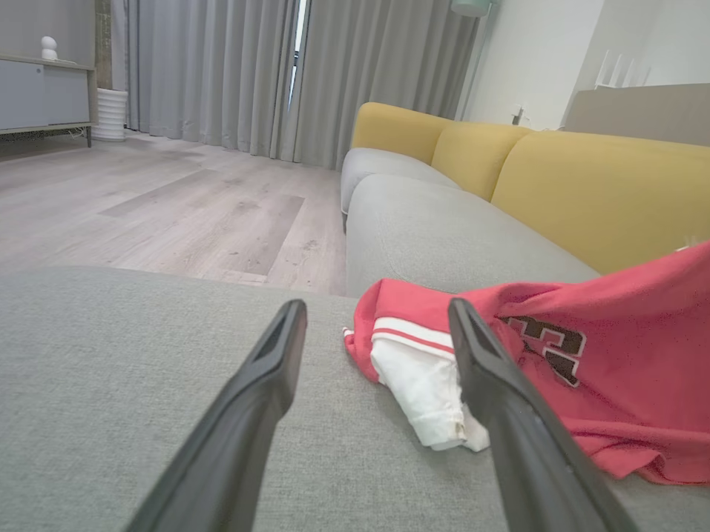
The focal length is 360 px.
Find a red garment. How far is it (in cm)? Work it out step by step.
Pixel: (659, 336)
Edges: (631, 268), (694, 483)
Size in pixels = sqrt((694 - 631)^2 + (483 - 268)^2) = 224 px
Actual size ≈ 15.1 cm
Depth = focal length * actual size / size in pixels = 360 * 15.1 / 224 = 24.3 cm
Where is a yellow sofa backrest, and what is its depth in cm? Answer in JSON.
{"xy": [623, 197], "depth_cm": 88.3}
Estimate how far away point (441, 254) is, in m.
0.676
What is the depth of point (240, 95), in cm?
310.5
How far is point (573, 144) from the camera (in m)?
1.169
